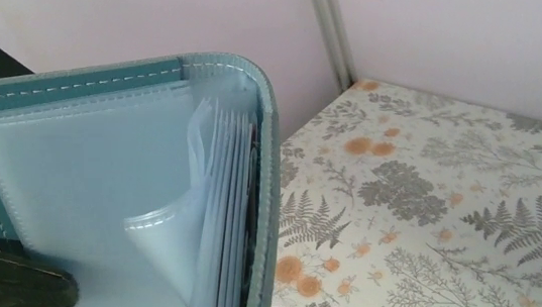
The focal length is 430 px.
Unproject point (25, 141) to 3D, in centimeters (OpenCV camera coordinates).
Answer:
(-6.0, -0.3, 10.1)

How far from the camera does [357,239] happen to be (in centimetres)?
55.7

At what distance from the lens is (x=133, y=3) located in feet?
1.87

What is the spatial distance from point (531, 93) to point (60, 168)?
2.103 feet

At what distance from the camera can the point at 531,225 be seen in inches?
19.67

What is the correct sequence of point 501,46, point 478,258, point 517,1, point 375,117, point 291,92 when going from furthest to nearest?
point 291,92 > point 375,117 > point 501,46 > point 517,1 > point 478,258

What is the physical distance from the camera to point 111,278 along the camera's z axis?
0.12 metres

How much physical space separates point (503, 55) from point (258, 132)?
60.2 cm

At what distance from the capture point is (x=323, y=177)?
66.6cm

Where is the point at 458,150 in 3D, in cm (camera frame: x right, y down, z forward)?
(25.4, -0.2, 61.9)

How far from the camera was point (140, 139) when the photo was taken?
0.10m

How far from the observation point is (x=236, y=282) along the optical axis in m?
0.07

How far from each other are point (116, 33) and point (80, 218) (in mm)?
511

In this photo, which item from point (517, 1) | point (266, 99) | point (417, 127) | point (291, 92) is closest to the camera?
point (266, 99)

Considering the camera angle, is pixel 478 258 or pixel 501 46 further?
pixel 501 46

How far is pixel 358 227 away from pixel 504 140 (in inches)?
8.91

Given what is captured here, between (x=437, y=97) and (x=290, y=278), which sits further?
(x=437, y=97)

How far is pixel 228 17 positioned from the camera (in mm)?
667

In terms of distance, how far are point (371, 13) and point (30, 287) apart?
698 mm

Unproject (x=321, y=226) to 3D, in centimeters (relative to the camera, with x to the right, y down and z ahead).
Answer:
(6.7, 9.9, 59.3)

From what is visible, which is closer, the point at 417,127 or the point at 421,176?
the point at 421,176

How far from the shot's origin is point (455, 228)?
20.71 inches

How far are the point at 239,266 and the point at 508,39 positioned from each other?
611mm
